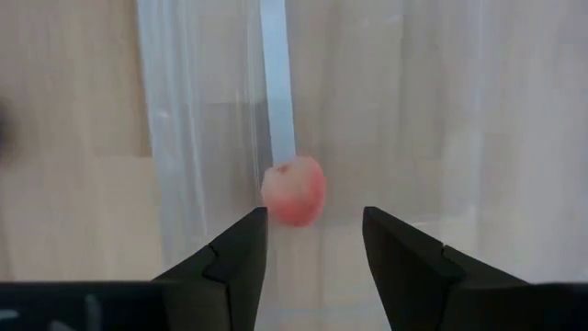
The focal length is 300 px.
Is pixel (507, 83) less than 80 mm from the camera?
No.

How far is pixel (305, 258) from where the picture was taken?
172 mm.

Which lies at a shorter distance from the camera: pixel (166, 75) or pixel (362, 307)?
Pixel (166, 75).

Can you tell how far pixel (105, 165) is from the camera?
157 mm.

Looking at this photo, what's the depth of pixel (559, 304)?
38 mm.

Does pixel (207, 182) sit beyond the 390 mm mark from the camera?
No.

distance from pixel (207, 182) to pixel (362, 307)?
118 mm.

